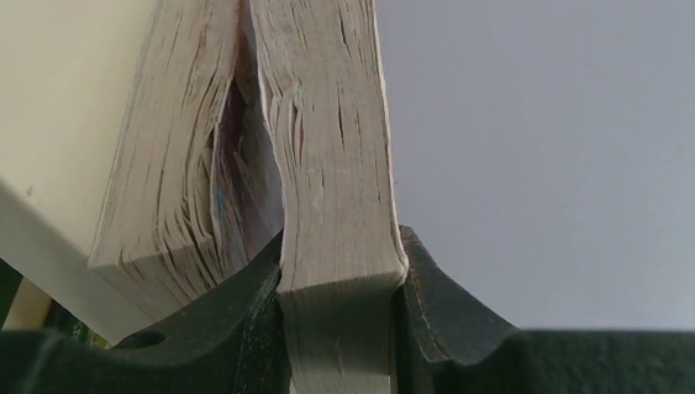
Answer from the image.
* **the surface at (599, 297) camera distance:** 76.8 cm
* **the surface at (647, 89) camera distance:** 54.8 cm
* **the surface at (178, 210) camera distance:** 15.7 cm
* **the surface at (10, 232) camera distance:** 13.9 cm
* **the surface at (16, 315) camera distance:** 38.4 cm
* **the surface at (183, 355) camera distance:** 6.2 cm
